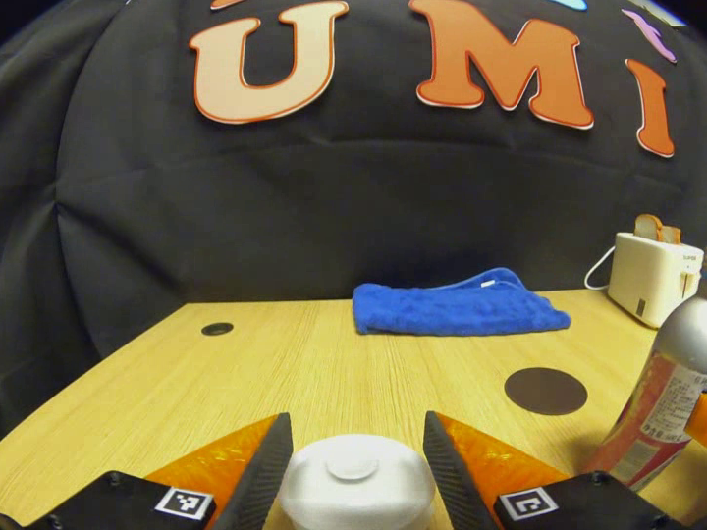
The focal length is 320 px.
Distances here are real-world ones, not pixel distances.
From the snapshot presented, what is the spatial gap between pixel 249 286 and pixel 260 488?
22.19 inches

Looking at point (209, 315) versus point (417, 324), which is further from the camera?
point (209, 315)

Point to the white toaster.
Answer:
[651,278]

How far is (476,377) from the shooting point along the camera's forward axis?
31.8 cm

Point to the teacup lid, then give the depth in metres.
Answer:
(356, 483), 0.112 metres

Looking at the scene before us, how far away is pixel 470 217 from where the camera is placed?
1.753 ft

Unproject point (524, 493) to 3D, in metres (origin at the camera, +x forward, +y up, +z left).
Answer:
(0.057, -0.073, -0.050)

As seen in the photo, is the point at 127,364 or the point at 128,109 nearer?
the point at 127,364

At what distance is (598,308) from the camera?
46.5 cm

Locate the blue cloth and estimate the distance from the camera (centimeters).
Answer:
(460, 304), 47.3 centimeters

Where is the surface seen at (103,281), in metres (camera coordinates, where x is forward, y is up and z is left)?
(0.523, -0.024, 0.540)

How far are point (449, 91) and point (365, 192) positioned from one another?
25.9 cm

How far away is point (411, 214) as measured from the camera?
0.544 meters

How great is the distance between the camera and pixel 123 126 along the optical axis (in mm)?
464

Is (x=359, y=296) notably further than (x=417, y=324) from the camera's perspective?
Yes

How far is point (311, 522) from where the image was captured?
0.310 ft

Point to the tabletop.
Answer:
(312, 376)

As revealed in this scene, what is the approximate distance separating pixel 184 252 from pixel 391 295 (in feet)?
1.387

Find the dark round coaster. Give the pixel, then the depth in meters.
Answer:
(547, 392), 0.262 meters

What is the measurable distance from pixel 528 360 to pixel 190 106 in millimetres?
745

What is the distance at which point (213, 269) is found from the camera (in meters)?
0.598

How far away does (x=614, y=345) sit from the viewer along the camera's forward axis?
0.328m
